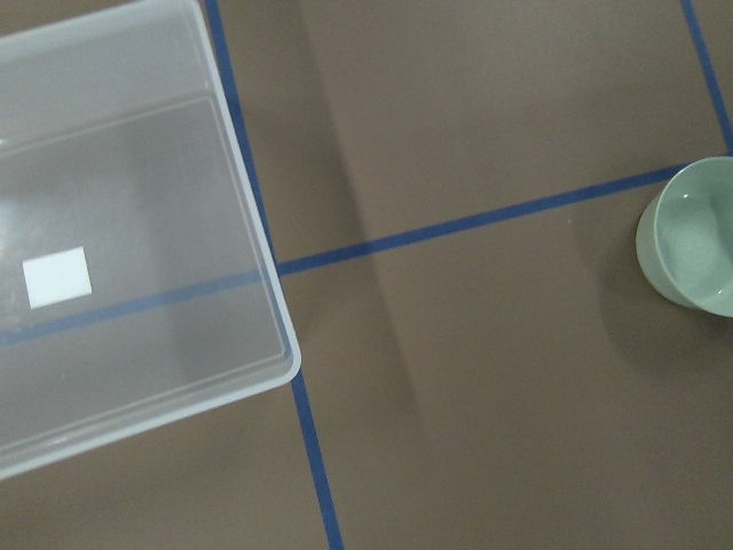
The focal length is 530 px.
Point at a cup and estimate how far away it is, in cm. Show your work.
Location: (685, 226)
Opposite edges: (684, 169), (684, 305)
Size in the image = 305 - 169 = 136 px
Real size ≈ 10.8 cm
Depth = focal length · real size / size in the image = 530 · 10.8 / 136 = 42.1 cm
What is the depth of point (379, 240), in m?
0.42
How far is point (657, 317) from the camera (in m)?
0.43
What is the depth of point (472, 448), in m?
0.41
